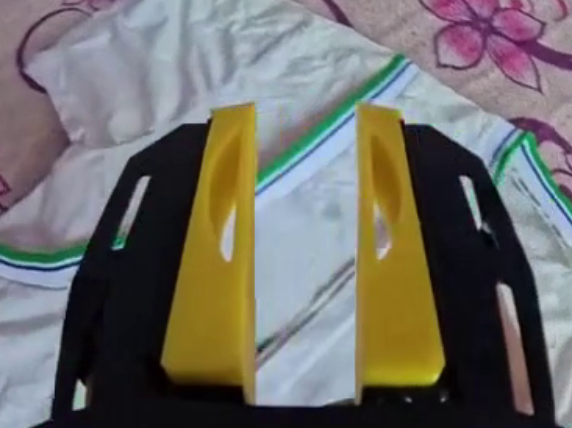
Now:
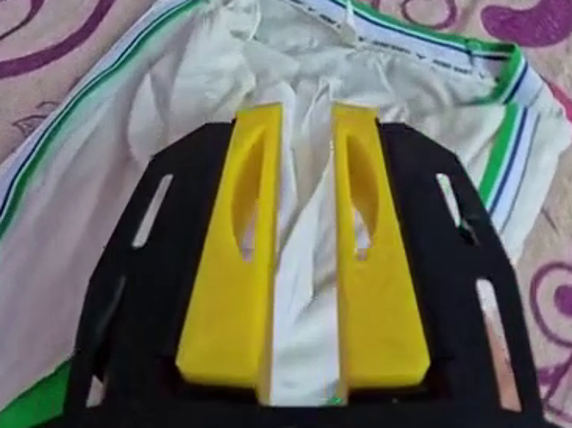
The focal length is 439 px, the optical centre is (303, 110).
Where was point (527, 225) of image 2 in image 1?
out of view
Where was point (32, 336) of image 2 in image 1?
out of view
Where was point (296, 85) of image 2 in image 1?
hidden
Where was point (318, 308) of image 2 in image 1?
out of view
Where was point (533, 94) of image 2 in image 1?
out of view
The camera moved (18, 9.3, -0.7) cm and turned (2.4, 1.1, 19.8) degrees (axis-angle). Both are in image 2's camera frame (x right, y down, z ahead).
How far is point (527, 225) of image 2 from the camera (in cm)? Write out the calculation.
In image 1: out of view, so can't triangulate
Depth ≈ 20.1 cm
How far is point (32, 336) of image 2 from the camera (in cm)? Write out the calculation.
In image 1: out of view, so can't triangulate
Depth ≈ 18.5 cm
